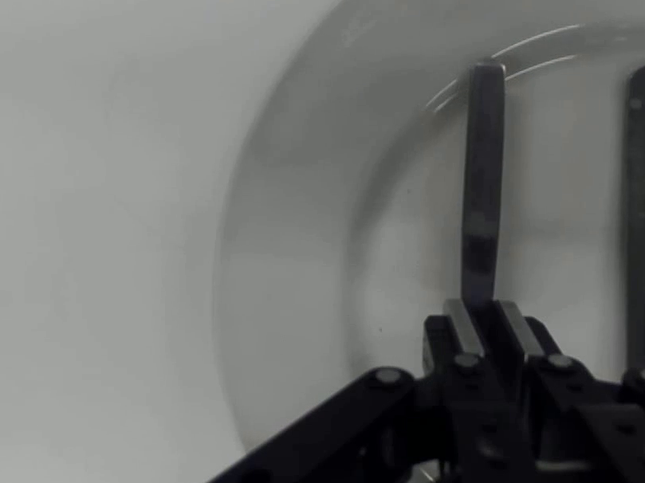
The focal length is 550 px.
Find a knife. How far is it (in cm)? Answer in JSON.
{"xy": [484, 160], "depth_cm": 17.3}
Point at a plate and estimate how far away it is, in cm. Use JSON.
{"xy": [286, 265], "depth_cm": 19.7}
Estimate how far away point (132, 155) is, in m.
0.199
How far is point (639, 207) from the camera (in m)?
0.175
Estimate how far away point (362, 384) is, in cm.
11.9
